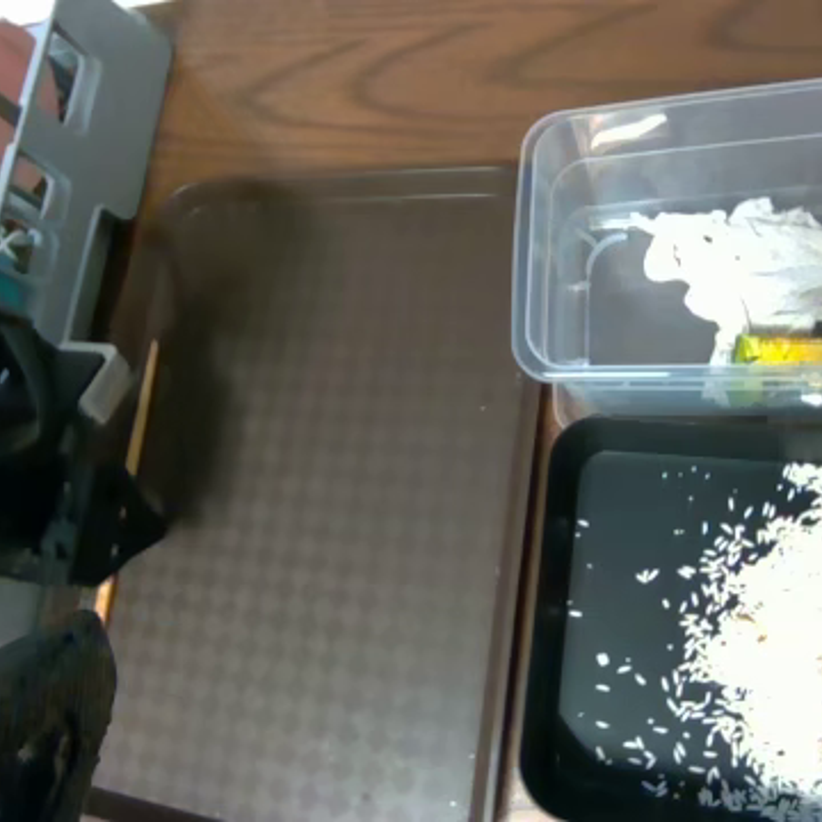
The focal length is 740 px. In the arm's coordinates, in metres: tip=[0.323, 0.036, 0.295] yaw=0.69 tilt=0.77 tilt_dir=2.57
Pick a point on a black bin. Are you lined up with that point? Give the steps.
Black bin: at (658, 597)
Spot straight below the gripper: (643, 646)
Offset right in the picture ≈ 0.008 m
Offset up in the picture ≈ 0.024 m
Picture right, in the arm's axes = (cos(yaw), sin(yaw)) = (cos(0.69), sin(0.69)) = (0.771, 0.637)
Picture up, in the arm's axes = (-sin(yaw), cos(yaw)) = (-0.637, 0.771)
Move = offset right × picture right + offset up × picture up = 0.008 × (0.771, 0.637) + 0.024 × (-0.637, 0.771) = (-0.009, 0.024) m
Goal = tip + move = (0.323, 0.036) + (-0.009, 0.024) = (0.314, 0.060) m
Distance to move = √((-0.009)² + 0.024²) = 0.026 m
Lined up (within 0.02 m)? 0.026 ≥ 0.02, so no
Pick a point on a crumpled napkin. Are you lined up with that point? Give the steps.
Crumpled napkin: at (795, 256)
Spot straight below the gripper: (643, 646)
Offset right in the picture ≈ 0.089 m
Offset up in the picture ≈ 0.190 m
Picture right, in the arm's axes = (cos(yaw), sin(yaw)) = (cos(0.69), sin(0.69)) = (0.771, 0.637)
Picture up, in the arm's axes = (-sin(yaw), cos(yaw)) = (-0.637, 0.771)
Move = offset right × picture right + offset up × picture up = 0.089 × (0.771, 0.637) + 0.190 × (-0.637, 0.771) = (-0.052, 0.203) m
Goal = tip + move = (0.323, 0.036) + (-0.052, 0.203) = (0.271, 0.239) m
Distance to move = √((-0.052)² + 0.203²) = 0.210 m
Lined up (within 0.02 m)? 0.210 ≥ 0.02, so no
